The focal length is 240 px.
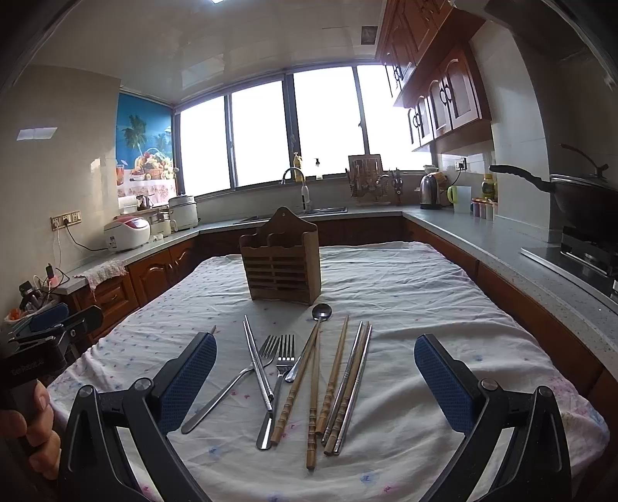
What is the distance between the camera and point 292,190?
2.027 meters

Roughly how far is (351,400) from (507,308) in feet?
1.303

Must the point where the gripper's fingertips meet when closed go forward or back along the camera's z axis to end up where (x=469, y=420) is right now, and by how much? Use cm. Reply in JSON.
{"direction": "back", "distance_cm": 7.6}

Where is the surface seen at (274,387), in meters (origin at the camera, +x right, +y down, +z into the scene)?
(-0.047, 0.146, 0.254)

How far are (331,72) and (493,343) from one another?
8.172 feet

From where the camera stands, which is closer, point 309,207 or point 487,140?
point 487,140

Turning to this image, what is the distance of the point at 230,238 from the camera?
158.6 centimetres

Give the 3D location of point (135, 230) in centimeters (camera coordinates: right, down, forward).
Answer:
(-112.3, -21.3, 117.5)

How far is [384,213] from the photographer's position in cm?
140.8

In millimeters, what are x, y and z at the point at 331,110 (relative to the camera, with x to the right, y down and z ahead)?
(160, -1444, 1891)

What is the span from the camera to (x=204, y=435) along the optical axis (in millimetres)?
178

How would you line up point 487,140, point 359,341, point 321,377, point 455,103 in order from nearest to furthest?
point 321,377 → point 359,341 → point 455,103 → point 487,140

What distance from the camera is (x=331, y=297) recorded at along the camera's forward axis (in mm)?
475

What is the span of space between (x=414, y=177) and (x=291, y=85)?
4.804 ft

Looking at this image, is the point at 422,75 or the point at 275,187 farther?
the point at 275,187

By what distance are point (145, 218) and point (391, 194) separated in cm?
191.2

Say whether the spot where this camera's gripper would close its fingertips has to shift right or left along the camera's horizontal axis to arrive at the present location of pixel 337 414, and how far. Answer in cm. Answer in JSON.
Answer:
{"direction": "right", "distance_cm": 2.2}

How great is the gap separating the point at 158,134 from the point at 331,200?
1936 millimetres

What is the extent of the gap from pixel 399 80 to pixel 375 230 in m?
1.161

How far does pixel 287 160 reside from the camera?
2.091 metres

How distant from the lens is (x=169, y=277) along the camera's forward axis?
1281 millimetres

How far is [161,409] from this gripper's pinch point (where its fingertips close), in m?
0.091

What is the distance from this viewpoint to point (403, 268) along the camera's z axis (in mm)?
578

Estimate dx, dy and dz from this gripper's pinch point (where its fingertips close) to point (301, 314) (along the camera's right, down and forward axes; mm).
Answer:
(-23, 53, 290)

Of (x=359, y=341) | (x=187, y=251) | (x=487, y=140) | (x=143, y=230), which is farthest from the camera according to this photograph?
(x=187, y=251)

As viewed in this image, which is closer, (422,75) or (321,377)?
(321,377)

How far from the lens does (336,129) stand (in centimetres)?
194.2
